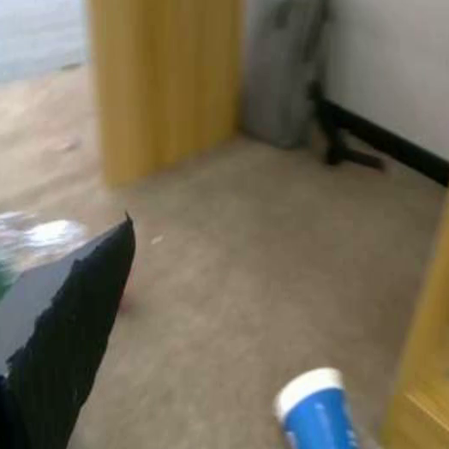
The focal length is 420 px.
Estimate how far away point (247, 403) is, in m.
0.596
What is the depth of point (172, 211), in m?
0.890
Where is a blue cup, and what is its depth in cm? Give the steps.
Pixel: (322, 435)
Endpoints: (290, 448), (354, 432)
Size in pixels = √((354 − 290)² + (448 − 432)²) = 66 px
Physical size ≈ 8.1 cm
Distance = focal length × physical size ÷ size in pixels = 420 × 8.1 ÷ 66 = 51.5 cm
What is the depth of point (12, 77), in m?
1.284
